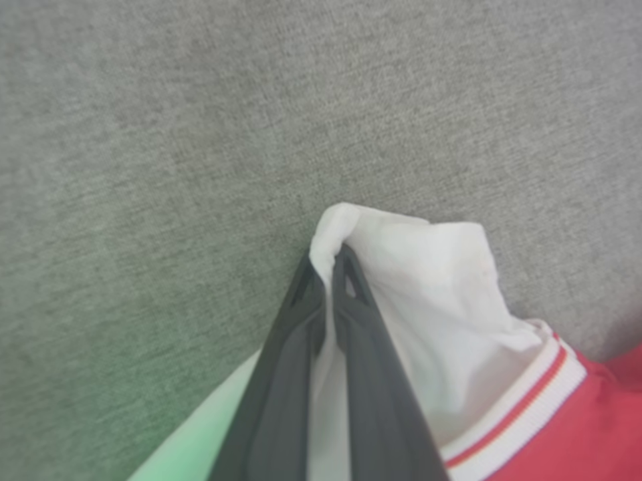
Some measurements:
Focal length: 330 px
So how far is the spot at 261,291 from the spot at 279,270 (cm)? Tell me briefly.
Going straight from the spot at 261,291 to the spot at 279,270 covers 0.7 centimetres.
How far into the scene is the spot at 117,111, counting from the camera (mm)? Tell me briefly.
The distance from the camera to the spot at 117,111 is 80 millimetres.
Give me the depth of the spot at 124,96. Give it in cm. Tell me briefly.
Relative to the camera, the spot at 124,96 sits at a depth of 8.0 centimetres.
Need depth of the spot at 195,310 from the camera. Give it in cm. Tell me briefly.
The spot at 195,310 sits 8.6 centimetres from the camera.
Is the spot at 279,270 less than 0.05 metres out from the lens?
No.
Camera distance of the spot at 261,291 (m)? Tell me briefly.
From the lens, the spot at 261,291 is about 0.087 metres away.
